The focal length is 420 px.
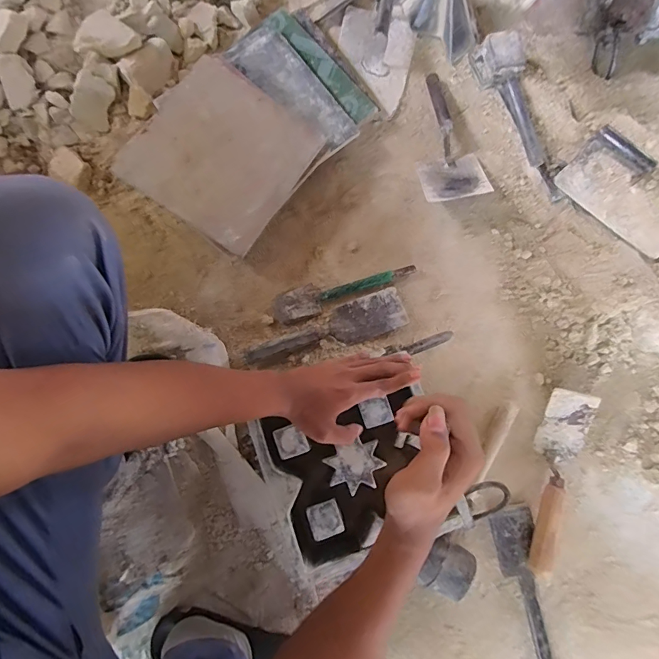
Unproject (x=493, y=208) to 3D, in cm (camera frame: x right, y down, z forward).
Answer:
(29.2, -21.5, 74.2)

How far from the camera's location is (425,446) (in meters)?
0.320

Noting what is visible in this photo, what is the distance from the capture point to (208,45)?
77.4cm

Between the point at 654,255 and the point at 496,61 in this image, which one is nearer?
the point at 654,255

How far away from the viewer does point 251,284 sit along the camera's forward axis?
0.716 metres

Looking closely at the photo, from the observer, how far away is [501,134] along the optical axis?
768 millimetres

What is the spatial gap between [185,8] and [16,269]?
73.2 centimetres

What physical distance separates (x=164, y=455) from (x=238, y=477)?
0.124 metres

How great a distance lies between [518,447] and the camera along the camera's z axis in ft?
2.167

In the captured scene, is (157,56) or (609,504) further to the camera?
(157,56)

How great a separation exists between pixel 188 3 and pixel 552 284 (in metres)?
0.821

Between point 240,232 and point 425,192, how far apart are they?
31.7cm

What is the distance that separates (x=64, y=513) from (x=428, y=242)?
2.083ft

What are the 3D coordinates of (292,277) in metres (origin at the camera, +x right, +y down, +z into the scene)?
(-0.064, -0.090, 0.722)

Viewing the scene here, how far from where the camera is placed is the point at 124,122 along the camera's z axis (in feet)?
2.460

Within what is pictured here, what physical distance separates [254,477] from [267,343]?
208mm

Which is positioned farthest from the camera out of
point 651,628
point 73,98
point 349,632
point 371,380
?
point 73,98

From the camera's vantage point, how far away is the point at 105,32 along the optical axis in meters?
0.714

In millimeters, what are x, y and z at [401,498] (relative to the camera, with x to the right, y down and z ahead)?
(56, 131, 323)

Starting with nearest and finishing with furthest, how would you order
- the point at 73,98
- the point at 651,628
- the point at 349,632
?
the point at 349,632, the point at 651,628, the point at 73,98

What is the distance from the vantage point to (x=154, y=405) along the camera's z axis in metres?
0.328

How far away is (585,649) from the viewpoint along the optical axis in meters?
0.605
